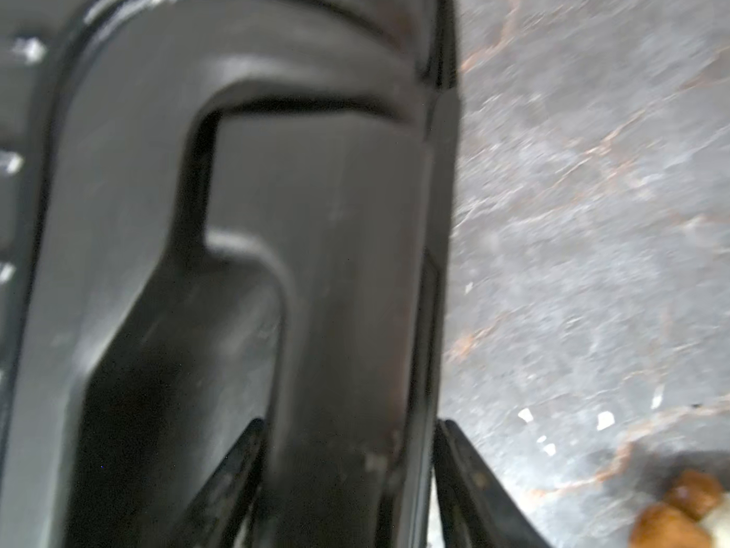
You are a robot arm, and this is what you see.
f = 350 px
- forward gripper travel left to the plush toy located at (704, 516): 2 inches
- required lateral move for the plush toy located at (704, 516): right
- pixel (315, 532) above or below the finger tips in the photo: below
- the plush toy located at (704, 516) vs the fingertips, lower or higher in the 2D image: lower
